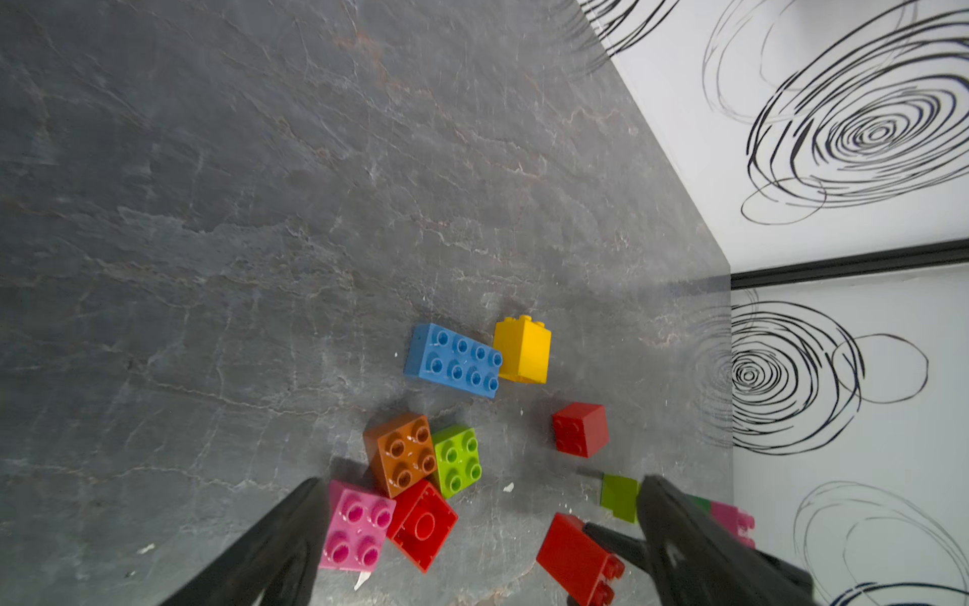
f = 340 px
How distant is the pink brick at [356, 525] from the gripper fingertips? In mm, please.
105 millimetres
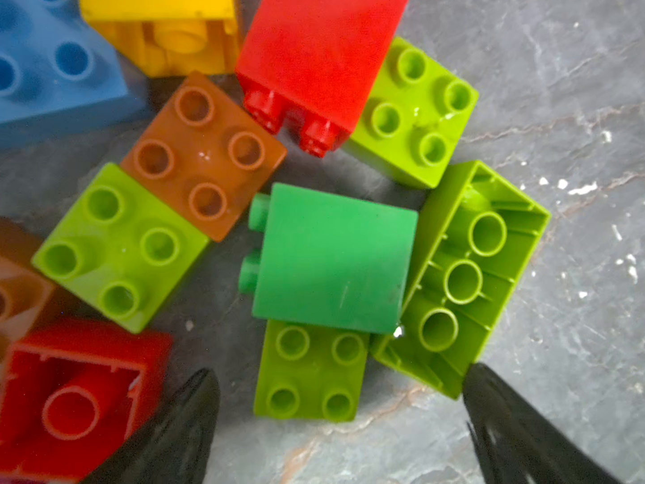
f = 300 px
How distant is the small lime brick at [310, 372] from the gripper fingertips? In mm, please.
15 millimetres
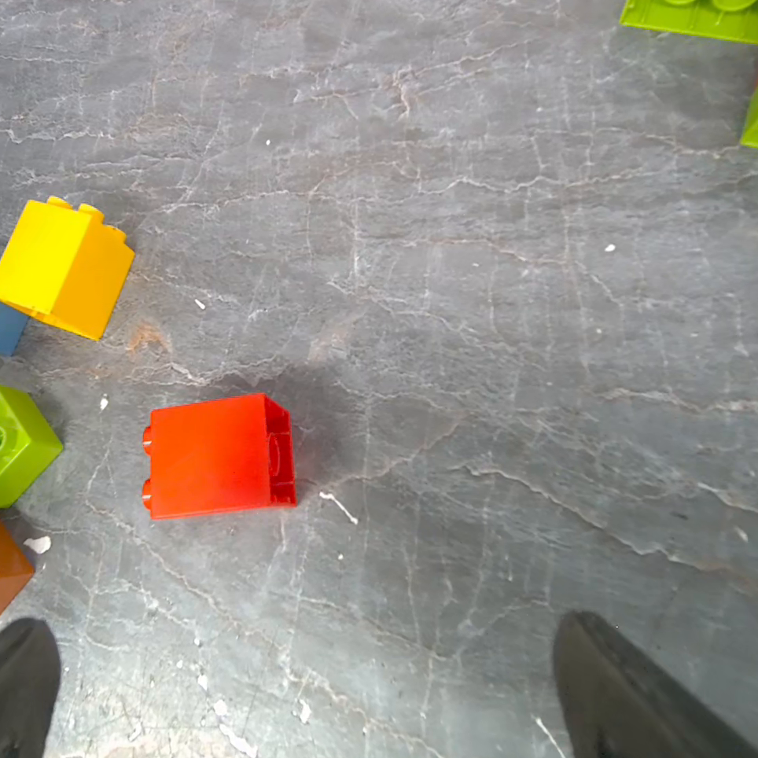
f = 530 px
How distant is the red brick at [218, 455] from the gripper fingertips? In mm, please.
72 millimetres
